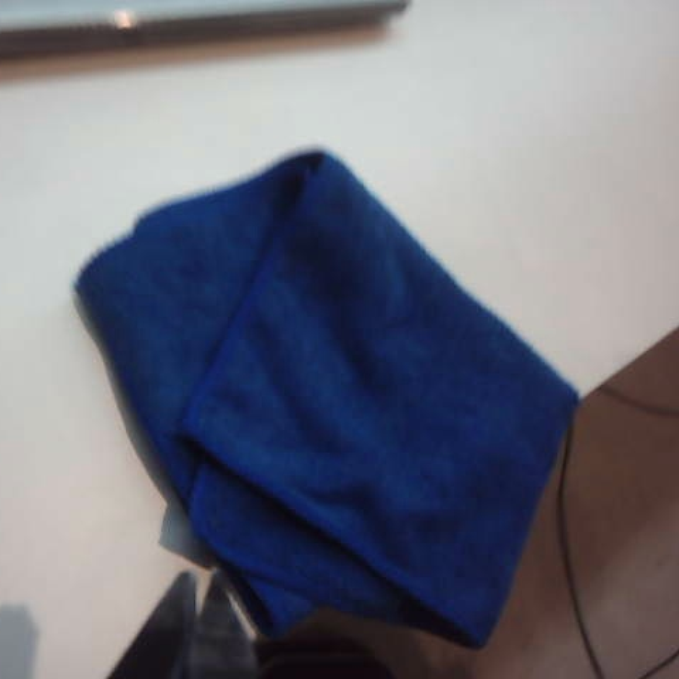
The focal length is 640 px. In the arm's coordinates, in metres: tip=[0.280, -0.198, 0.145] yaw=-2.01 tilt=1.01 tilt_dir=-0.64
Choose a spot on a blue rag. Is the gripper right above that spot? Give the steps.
Blue rag: at (355, 430)
Where the gripper would land: (104, 633)
Offset right in the image ≈ 0.081 m
Offset up in the image ≈ 0.070 m
Image right, in the arm's axes = (cos(yaw), sin(yaw)) = (cos(-2.01), sin(-2.01)) = (-0.425, -0.905)
Image up, in the arm's axes = (-sin(yaw), cos(yaw)) = (0.905, -0.425)
Move = offset right × image right + offset up × image up = 0.081 × (-0.425, -0.905) + 0.070 × (0.905, -0.425) = (0.029, -0.103) m
New position = tip + move = (0.280, -0.198) + (0.029, -0.103) = (0.309, -0.301) m
Length of the move = √(0.029² + (-0.103)²) = 0.107 m
Lined up (within 0.02 m)? 0.107 ≥ 0.02, so no
